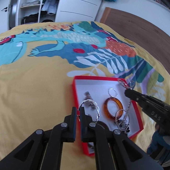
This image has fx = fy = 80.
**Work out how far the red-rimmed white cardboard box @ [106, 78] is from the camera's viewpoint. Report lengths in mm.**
Somewhere near 263 millimeters.

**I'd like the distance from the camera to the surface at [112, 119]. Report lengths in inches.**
About 8.3 inches from the camera.

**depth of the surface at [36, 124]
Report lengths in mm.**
Its depth is about 144 millimeters.

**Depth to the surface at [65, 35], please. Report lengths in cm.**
I'd estimate 48.3 centimeters.

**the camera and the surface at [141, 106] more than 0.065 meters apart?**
Yep

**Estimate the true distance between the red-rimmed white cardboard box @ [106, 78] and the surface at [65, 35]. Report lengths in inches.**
Roughly 17.8 inches.

